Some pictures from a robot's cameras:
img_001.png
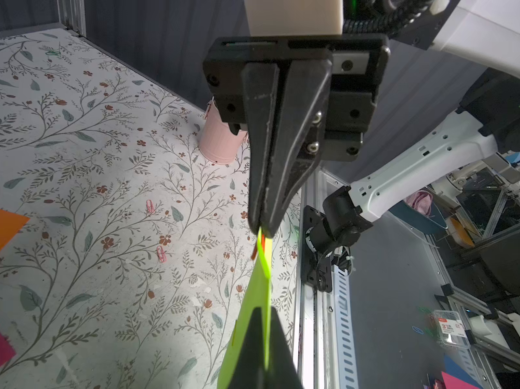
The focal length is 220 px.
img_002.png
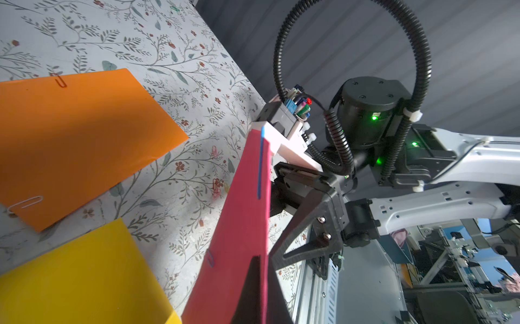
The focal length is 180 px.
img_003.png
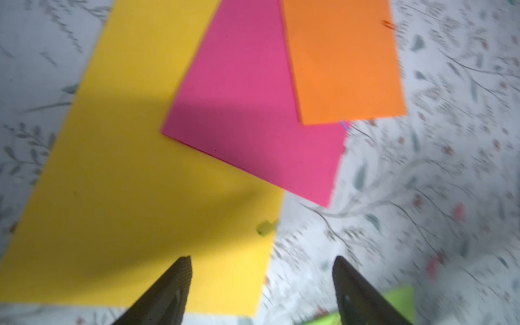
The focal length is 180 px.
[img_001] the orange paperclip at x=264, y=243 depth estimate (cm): 9.8
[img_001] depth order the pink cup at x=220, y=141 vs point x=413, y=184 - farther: pink cup at x=220, y=141
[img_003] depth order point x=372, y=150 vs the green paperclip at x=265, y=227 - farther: point x=372, y=150
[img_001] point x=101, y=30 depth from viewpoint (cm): 59.9
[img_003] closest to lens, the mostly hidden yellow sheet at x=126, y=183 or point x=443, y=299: mostly hidden yellow sheet at x=126, y=183
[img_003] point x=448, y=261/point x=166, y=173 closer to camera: point x=166, y=173
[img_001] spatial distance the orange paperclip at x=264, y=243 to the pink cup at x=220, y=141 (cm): 40.4
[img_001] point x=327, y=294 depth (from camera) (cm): 43.9
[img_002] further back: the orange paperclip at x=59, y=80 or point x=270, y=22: point x=270, y=22
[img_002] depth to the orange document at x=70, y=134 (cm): 22.1
